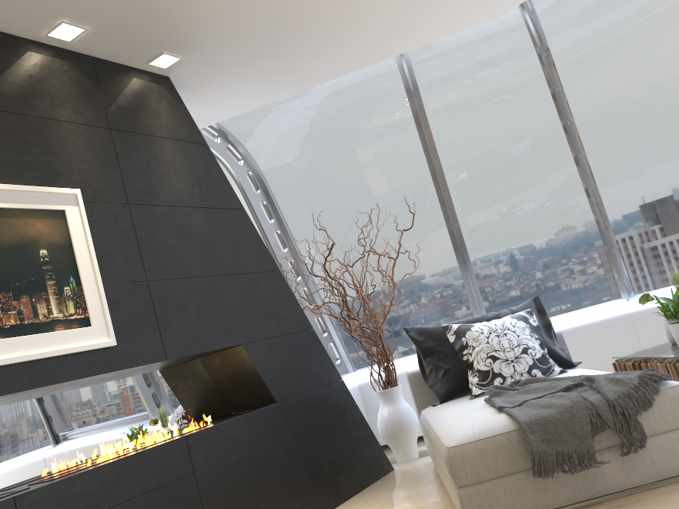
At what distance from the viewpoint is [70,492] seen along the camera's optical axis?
2.90 metres

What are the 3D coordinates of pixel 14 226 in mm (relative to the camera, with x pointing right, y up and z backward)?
(-1463, 128, -3062)

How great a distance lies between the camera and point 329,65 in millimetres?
4820

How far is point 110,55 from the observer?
12.6 ft

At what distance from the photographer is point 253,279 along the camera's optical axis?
14.4 ft

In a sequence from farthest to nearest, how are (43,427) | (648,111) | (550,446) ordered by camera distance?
(648,111) > (43,427) > (550,446)

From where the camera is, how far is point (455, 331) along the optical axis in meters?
4.55

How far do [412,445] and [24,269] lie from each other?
333 centimetres

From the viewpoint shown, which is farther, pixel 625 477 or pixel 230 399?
pixel 230 399

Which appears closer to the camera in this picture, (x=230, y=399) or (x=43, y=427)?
(x=43, y=427)

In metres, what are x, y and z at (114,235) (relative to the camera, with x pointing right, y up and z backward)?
(-1.17, 0.10, -3.54)

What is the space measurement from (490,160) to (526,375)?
244cm

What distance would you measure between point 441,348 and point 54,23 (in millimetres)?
3056

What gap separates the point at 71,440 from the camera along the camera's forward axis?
11.1 ft

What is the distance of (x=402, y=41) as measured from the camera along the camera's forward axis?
4779 mm

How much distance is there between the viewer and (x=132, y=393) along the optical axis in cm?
379

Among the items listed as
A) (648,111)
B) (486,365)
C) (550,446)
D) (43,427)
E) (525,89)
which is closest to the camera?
(550,446)

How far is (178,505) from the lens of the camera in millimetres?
3343

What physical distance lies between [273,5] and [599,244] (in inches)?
148

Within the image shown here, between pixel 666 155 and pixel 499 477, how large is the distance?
363 centimetres

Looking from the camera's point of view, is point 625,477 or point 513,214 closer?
point 625,477

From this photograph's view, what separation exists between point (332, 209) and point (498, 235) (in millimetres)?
1532

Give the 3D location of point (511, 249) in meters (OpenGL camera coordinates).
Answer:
(1.57, 0.04, -6.23)
